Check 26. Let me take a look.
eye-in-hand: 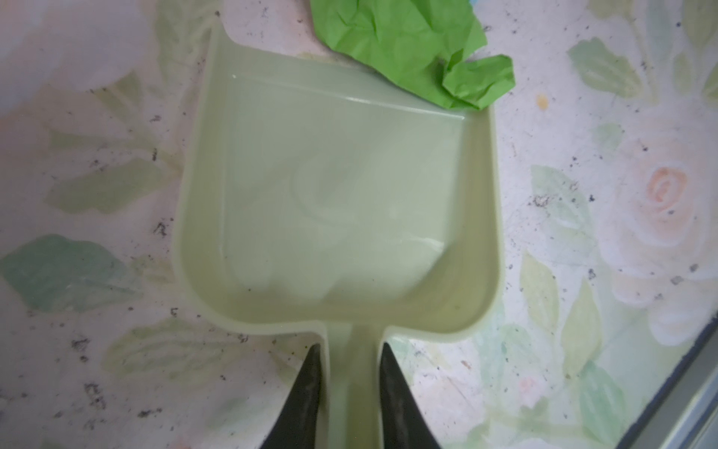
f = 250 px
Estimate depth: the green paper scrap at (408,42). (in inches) 4.8 inches.
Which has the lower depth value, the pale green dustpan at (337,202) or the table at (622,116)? The pale green dustpan.
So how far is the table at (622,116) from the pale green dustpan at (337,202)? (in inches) 6.9 inches.
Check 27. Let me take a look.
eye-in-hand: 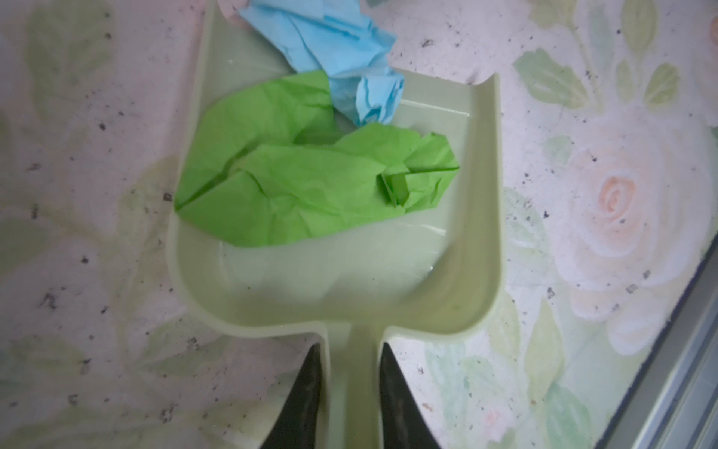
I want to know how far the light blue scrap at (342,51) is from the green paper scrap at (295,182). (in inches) 2.1 inches.
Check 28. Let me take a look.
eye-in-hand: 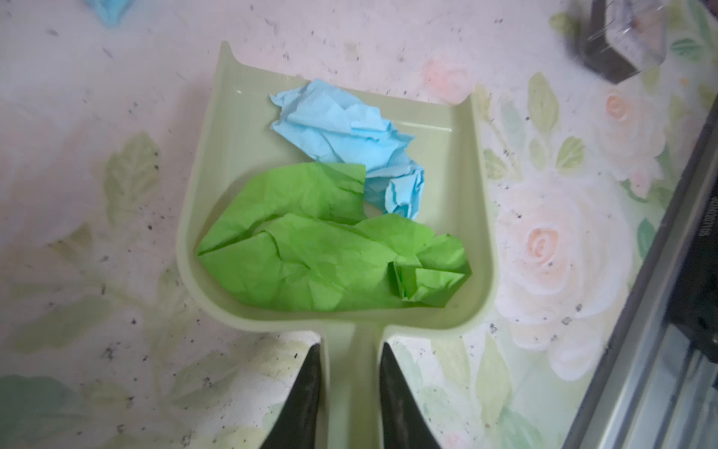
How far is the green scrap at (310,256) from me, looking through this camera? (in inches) 3.7 inches.
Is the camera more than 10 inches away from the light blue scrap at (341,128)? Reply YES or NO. NO.
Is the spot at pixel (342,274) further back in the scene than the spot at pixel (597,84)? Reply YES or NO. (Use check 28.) NO.
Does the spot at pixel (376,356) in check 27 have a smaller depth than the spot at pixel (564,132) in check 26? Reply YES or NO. YES.
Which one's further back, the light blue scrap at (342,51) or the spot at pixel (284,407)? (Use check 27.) The light blue scrap at (342,51).
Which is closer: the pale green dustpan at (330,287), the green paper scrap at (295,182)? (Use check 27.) The green paper scrap.
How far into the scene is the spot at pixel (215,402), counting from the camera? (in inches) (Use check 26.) 4.5 inches.
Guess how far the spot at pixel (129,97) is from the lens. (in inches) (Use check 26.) 4.4 inches.
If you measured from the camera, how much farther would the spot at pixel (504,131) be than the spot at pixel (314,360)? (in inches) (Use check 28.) 4.6 inches.
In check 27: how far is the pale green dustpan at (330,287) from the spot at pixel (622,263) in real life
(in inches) 7.0 inches.
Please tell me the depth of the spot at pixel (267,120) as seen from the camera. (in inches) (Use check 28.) 4.8 inches.
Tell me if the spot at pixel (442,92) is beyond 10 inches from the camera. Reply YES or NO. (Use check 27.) NO.
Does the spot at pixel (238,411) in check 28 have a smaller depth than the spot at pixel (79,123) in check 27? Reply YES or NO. NO.
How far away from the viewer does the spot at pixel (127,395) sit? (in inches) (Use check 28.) 5.1 inches.
